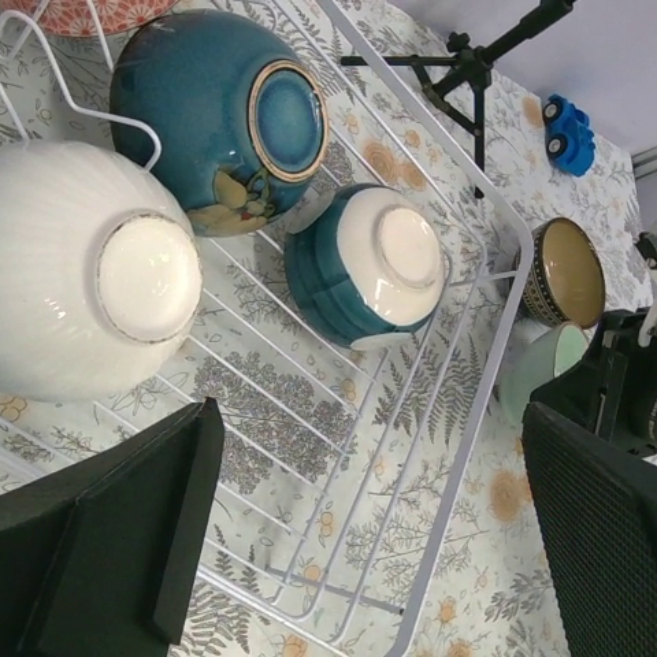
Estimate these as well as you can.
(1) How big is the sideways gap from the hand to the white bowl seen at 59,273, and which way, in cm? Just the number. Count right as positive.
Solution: -11.6
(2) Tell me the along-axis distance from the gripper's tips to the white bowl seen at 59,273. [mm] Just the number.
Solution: 76
